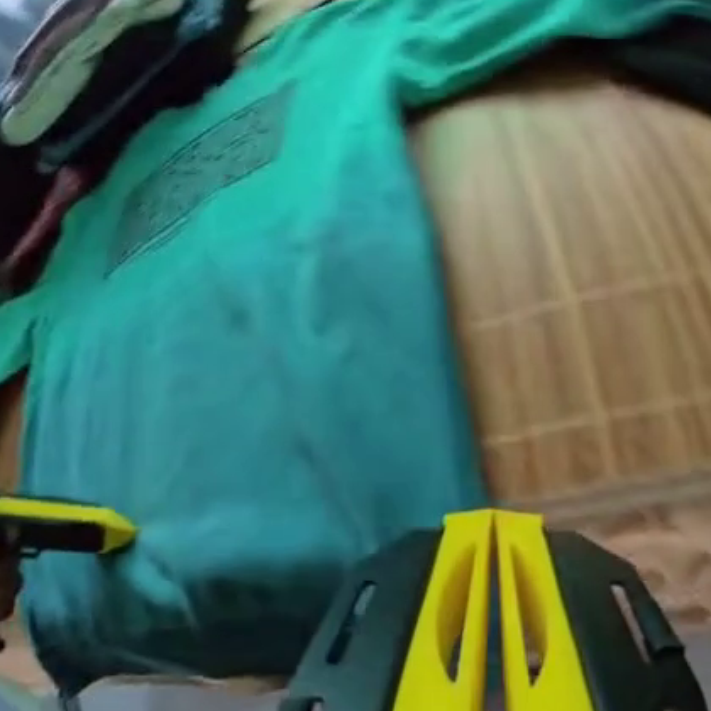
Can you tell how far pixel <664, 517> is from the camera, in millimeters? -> 162
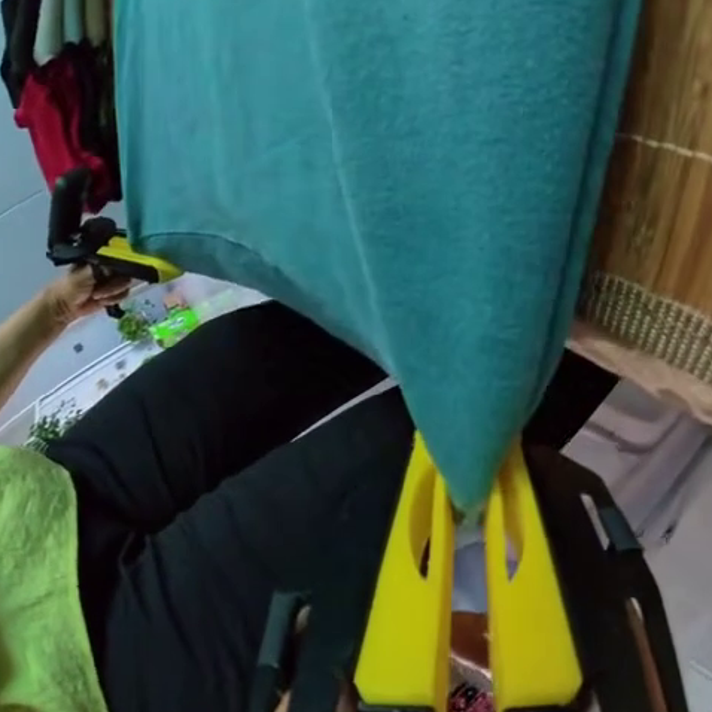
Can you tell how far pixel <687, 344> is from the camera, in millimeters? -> 73
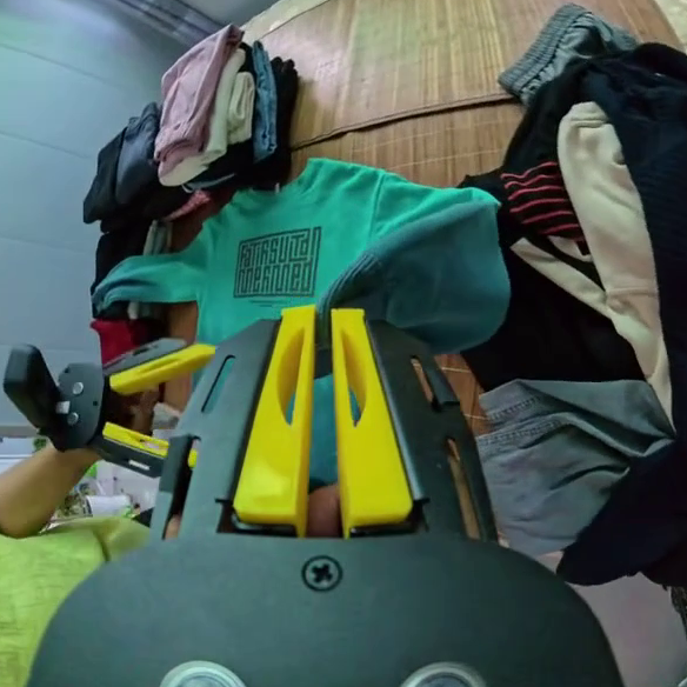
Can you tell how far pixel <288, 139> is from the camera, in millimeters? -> 713
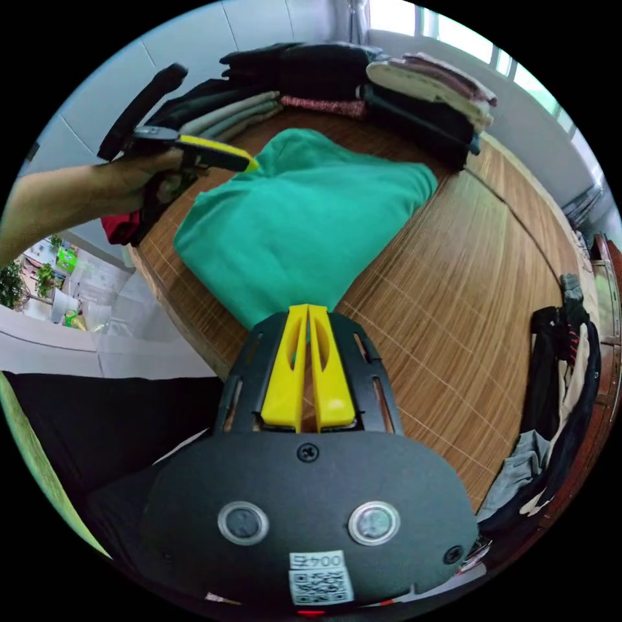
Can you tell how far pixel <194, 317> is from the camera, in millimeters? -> 253
